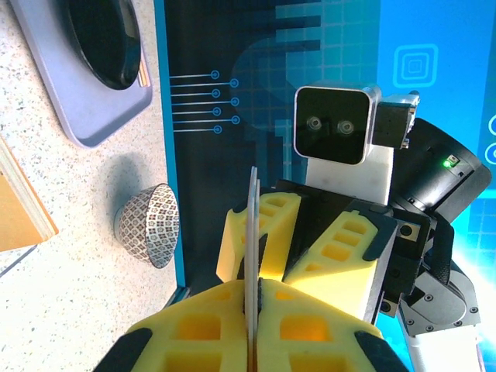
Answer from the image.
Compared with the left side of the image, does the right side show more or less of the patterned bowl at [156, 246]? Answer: less
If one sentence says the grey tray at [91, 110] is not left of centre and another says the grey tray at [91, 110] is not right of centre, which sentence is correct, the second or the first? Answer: the second
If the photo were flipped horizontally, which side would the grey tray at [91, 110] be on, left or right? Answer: right
